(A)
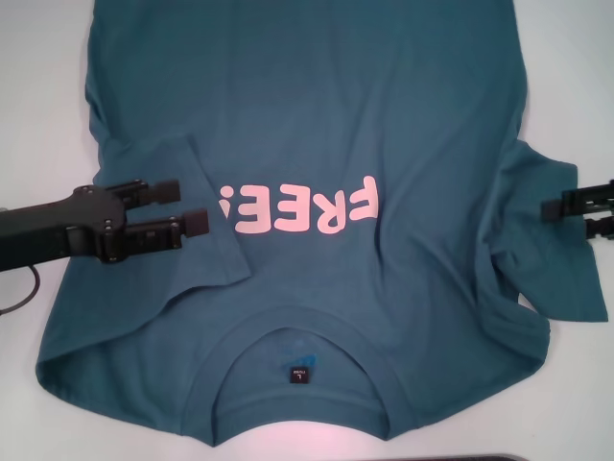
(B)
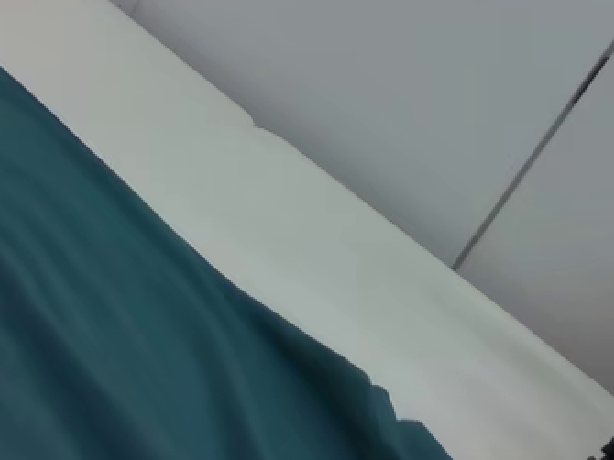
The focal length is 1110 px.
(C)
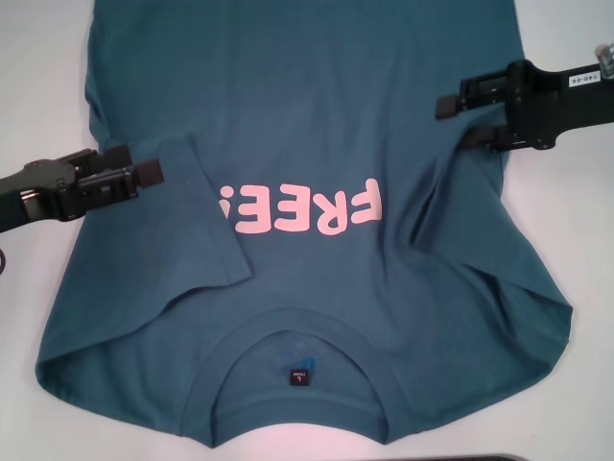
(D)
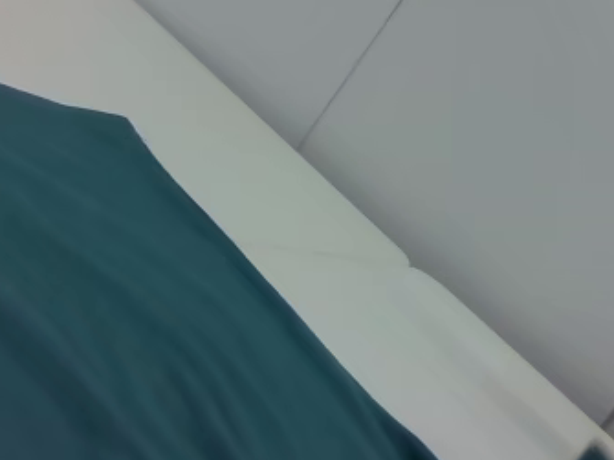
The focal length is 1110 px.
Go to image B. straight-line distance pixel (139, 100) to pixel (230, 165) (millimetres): 85
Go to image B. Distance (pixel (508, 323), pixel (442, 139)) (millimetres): 162
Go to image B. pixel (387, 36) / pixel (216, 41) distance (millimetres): 161
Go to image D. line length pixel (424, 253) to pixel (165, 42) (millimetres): 335
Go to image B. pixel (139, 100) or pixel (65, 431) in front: pixel (65, 431)
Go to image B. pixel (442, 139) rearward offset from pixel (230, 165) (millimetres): 125
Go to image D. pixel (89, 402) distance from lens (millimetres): 456
